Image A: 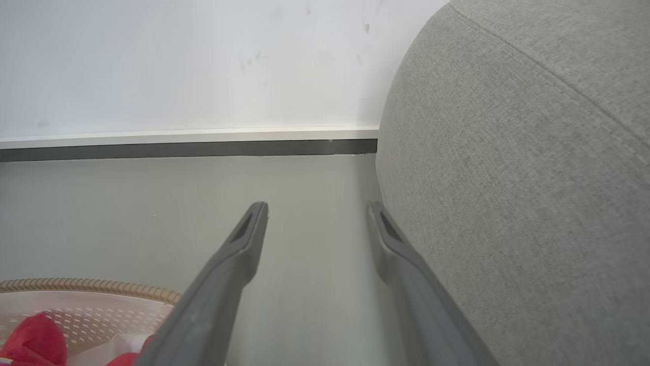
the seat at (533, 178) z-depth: 11.8 cm
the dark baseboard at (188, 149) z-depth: 55.5 cm
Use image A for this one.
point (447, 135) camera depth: 18.2 cm
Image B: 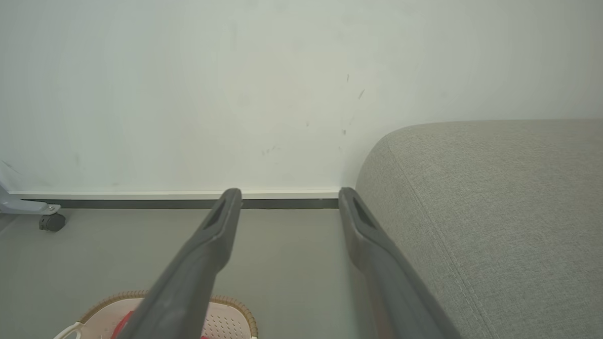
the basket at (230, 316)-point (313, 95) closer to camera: the basket at (230, 316)
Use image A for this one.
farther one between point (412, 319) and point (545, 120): point (545, 120)
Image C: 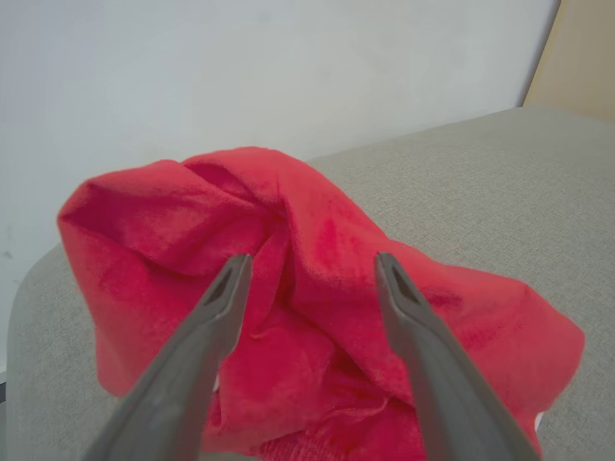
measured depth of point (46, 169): 38.6 cm
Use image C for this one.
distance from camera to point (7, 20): 30.7 cm
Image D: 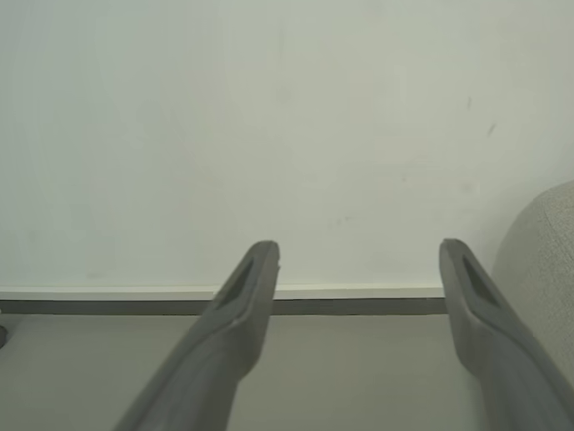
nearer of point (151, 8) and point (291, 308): point (151, 8)
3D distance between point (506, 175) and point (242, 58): 38.9 cm
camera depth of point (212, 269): 76.7 cm
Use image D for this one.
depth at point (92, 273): 85.6 cm
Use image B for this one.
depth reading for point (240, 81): 55.9 cm
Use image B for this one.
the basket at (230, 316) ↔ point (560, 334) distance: 40.2 cm
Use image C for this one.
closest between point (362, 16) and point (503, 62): point (362, 16)
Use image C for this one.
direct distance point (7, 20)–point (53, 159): 14.2 cm
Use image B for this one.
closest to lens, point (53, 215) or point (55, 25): point (55, 25)
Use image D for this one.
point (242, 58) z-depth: 55.9 cm
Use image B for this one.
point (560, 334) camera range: 15.6 cm
